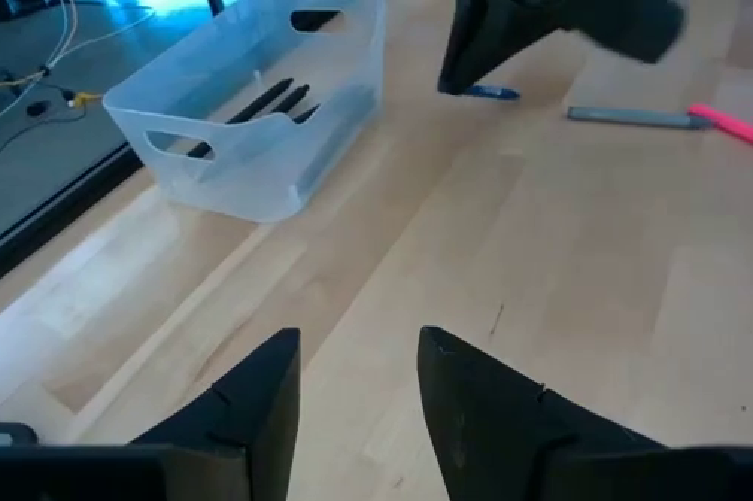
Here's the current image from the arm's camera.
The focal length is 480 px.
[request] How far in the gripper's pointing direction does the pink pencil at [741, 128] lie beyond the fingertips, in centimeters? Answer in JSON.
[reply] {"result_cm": 22.7}
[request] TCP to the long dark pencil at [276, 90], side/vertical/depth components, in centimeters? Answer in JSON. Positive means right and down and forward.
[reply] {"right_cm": -4.5, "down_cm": -6.3, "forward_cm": 37.4}
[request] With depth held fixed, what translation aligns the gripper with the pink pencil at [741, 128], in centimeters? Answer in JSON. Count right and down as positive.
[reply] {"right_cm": 26.6, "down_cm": -3.8}
